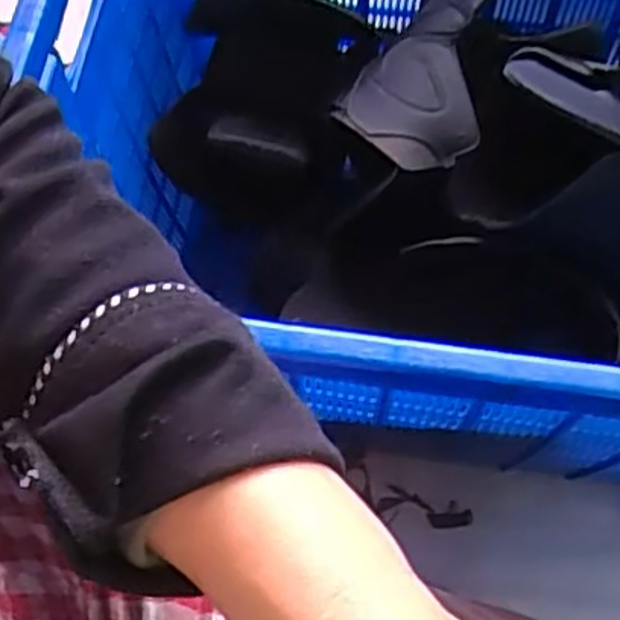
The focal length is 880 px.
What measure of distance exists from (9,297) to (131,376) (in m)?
0.055

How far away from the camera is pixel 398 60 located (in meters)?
0.748

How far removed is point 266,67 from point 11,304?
65.3cm

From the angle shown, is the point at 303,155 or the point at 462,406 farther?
the point at 303,155

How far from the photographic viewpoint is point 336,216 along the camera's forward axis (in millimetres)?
765

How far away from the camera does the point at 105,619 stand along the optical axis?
34.3 cm

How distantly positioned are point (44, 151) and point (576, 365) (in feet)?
1.021

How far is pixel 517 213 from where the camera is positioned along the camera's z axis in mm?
659

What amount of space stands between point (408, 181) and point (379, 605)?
20.38 inches

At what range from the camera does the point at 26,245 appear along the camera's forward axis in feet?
0.899

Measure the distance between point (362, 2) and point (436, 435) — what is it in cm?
44.7

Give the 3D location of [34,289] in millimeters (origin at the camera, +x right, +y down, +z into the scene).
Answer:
(-85, -6, 272)

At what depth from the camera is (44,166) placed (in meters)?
0.290

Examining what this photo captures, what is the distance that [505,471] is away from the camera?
83.7 centimetres

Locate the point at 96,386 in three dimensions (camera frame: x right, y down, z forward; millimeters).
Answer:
(-62, 22, 255)

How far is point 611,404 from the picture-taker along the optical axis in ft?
1.603

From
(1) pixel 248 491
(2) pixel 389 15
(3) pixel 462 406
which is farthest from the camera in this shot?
(2) pixel 389 15

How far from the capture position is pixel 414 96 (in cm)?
73.0

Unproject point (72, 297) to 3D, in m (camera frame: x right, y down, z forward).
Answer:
(-0.073, -0.004, 0.271)

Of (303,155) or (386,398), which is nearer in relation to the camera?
(386,398)

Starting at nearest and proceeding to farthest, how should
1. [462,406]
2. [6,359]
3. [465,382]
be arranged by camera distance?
[6,359], [465,382], [462,406]

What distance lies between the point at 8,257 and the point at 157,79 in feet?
2.034

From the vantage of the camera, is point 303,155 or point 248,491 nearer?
point 248,491
